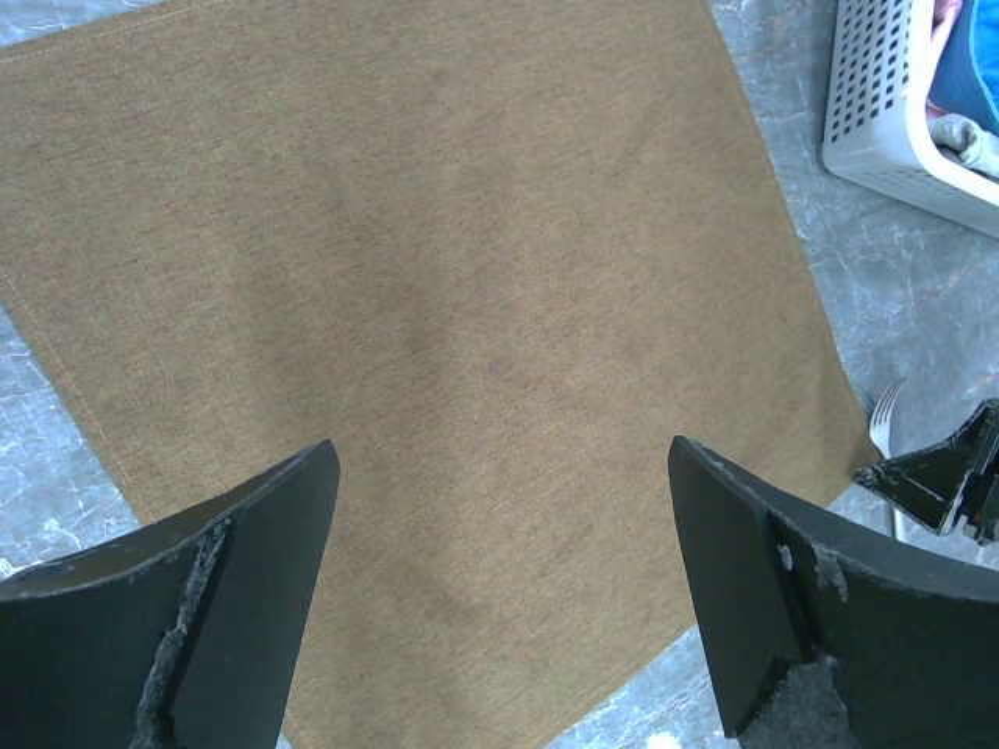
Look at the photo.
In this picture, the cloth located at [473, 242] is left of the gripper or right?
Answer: Left for the cloth located at [473, 242].
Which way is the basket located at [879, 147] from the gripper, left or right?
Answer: For the basket, it's right.
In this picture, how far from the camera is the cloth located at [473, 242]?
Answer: That's 37.3 centimetres.
